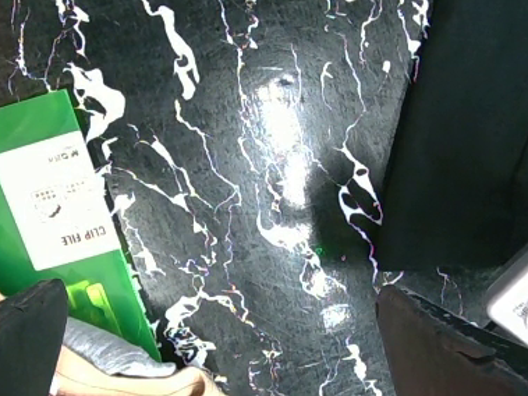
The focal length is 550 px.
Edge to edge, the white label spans 2.2 inches.
